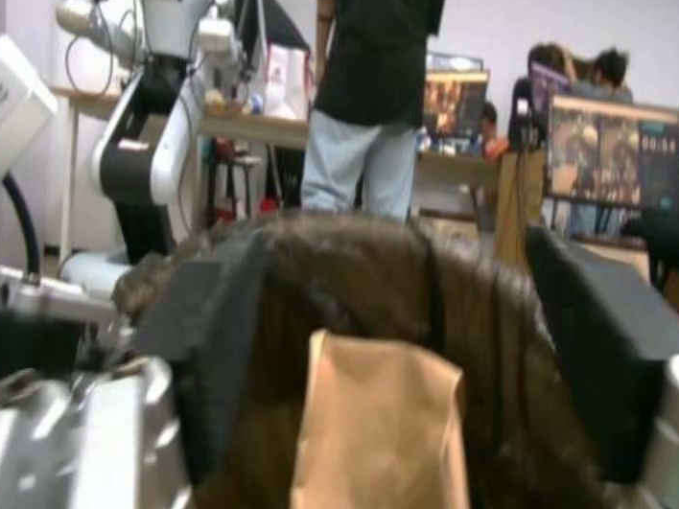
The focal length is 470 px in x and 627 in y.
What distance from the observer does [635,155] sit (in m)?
1.978

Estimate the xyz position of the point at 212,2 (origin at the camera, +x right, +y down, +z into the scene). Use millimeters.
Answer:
(-505, -753, 1887)

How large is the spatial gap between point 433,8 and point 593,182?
0.896 meters

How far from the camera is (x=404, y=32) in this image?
5.475 feet

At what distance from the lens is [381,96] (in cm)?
171.0

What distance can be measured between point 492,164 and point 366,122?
1459 millimetres

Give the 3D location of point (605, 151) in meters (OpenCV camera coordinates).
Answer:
(1.147, -0.332, 1.994)

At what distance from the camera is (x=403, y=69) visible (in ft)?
5.621

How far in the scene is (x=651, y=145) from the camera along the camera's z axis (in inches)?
77.87

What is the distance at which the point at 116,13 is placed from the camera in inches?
75.49

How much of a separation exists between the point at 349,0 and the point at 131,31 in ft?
2.844

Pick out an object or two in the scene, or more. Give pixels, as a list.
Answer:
- paper bag (384, 459)

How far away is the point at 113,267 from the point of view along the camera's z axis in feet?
5.289

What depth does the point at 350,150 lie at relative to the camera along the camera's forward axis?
1.773 metres
